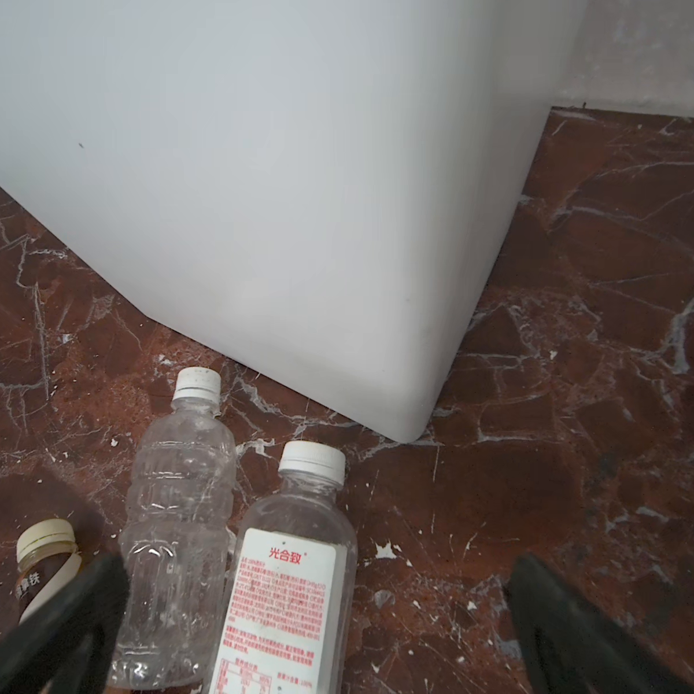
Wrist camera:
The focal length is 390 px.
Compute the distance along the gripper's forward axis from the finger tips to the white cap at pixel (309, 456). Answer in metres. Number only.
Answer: 0.12
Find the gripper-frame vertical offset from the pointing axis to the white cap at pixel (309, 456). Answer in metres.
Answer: 0.07 down
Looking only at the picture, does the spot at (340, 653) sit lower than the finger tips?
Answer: yes
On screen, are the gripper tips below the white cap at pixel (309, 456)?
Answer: yes
